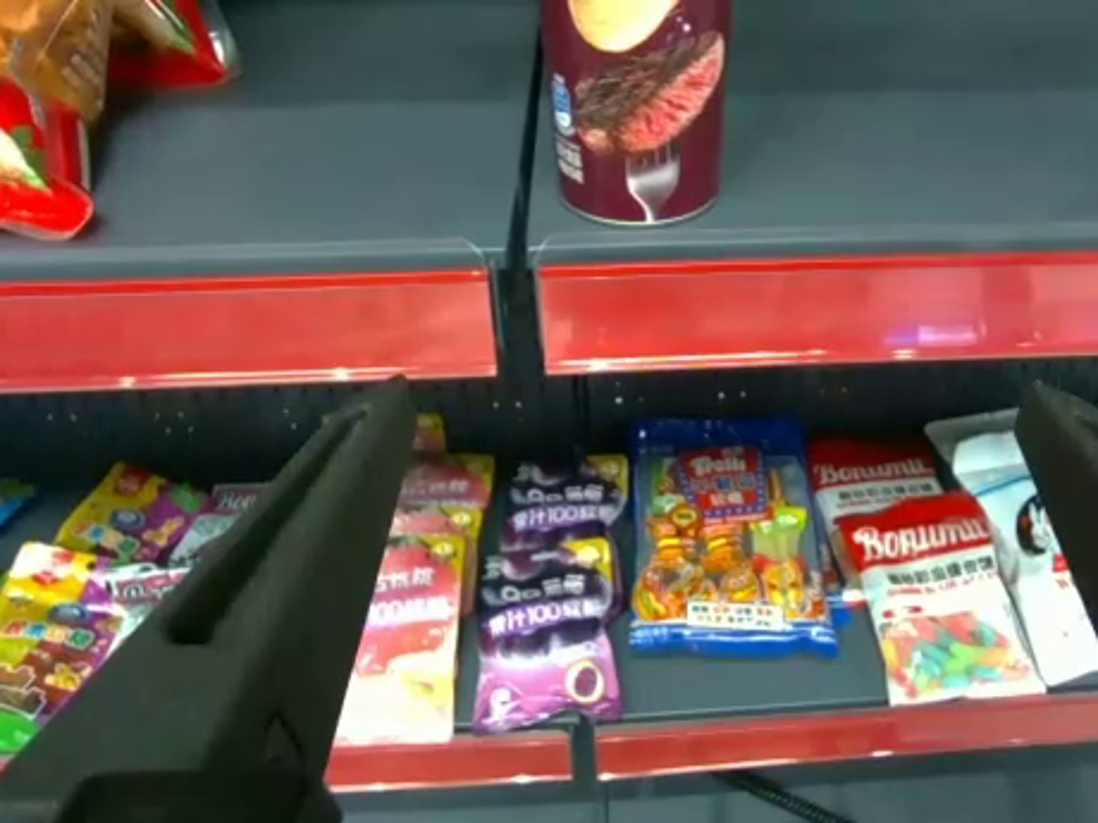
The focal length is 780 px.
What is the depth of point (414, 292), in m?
0.276
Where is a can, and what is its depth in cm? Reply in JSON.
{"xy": [633, 48], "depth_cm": 24.9}
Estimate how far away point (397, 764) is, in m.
0.554
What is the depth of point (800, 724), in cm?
58.2
